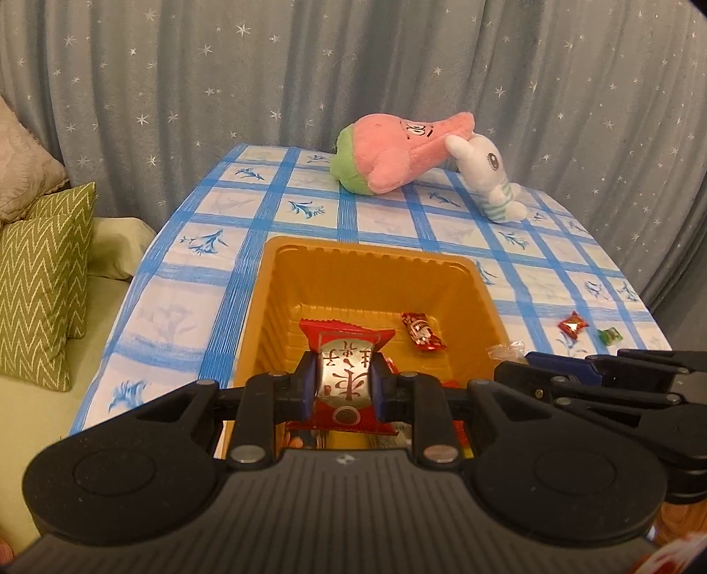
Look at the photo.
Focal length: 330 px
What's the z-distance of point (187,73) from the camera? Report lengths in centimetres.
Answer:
Roughly 58.4 cm
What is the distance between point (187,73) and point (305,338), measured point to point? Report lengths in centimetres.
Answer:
Roughly 67.8 cm
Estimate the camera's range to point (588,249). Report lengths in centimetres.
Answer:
Roughly 54.4 cm
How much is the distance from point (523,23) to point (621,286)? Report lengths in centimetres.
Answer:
Roughly 60.6 cm
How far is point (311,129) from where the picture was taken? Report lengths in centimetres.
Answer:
Roughly 70.3 cm
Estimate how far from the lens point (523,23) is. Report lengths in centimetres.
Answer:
Roughly 48.9 cm
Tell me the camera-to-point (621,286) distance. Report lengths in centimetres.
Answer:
Roughly 46.1 cm
